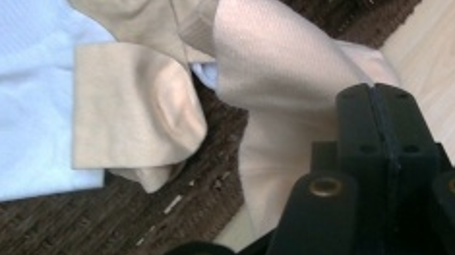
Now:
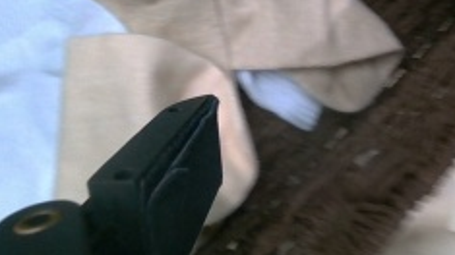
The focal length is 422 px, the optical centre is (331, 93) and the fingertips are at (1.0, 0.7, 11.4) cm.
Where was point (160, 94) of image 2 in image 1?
[141, 81]
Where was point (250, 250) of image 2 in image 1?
[203, 179]
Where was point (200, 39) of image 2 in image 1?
[165, 42]
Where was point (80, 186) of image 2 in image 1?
[90, 142]
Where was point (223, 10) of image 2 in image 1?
[180, 22]
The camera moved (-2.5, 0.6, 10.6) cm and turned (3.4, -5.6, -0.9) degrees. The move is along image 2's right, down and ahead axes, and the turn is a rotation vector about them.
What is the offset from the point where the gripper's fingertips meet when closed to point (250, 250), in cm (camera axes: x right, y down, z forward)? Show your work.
In image 1: (203, 179)
Lens distortion: small
With the camera's turn undone = (203, 179) rotated by (-3.4, 5.6, 0.9) degrees = (244, 201)
Disparity in y = 201 - 250 = -49 px
Pixels from centre = 201 - 93 = 108 px
Depth = (focal length * move down - pixels from centre * move ahead) / disparity = (422 * 0.6 - 108 * 10.6) / (-49) = (253.2 - 1144.8) / (-49) = -891.6 / (-49) = 18.2 cm
Right of the camera = (x - centre x) * depth / focal length = (250 - 331) * 18.2 / 422 = -3.5 cm
Down from the camera = (y - centre y) * depth / focal length = (250 - 93) * 18.2 / 422 = 6.8 cm
From the fingertips = (right, down, depth) - fingertips = (-3.5, 6.8, 18.2) - (1.0, 0.7, 11.4) = (-4.5, 6.1, 6.8) cm
Between the fingers? no
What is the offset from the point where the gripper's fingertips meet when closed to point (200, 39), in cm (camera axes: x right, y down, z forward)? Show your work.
In image 1: (165, 42)
Lens distortion: small
With the camera's turn undone = (165, 42) rotated by (-3.4, 5.6, 0.9) degrees = (212, 66)
Disparity in y = 66 - 39 = 27 px
Pixels from centre = 66 - 93 = -27 px
Depth = (focal length * move down - pixels from centre * move ahead) / disparity = (422 * 0.6 - (-27) * 10.6) / 27 = (253.2 - (-286.2)) / 27 = 539.4 / 27 = 20.0 cm
Right of the camera = (x - centre x) * depth / focal length = (200 - 331) * 20.0 / 422 = -6.2 cm
Down from the camera = (y - centre y) * depth / focal length = (39 - 93) * 20.0 / 422 = -2.6 cm
From the fingertips = (right, down, depth) - fingertips = (-6.2, -2.6, 20.0) - (1.0, 0.7, 11.4) = (-7.2, -3.3, 8.6) cm
Between the fingers? no
